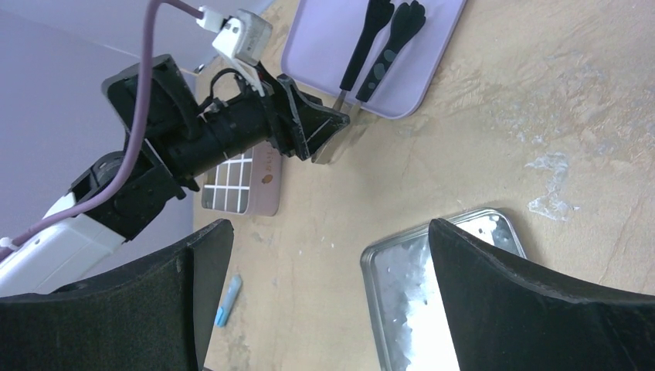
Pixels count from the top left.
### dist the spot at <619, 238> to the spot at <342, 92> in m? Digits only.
0.338

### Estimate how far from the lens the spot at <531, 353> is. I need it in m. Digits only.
0.073

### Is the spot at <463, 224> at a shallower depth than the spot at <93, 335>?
No

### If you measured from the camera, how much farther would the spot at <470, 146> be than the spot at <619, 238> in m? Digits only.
0.089

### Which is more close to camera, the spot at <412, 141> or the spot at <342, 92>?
spot at <412, 141>

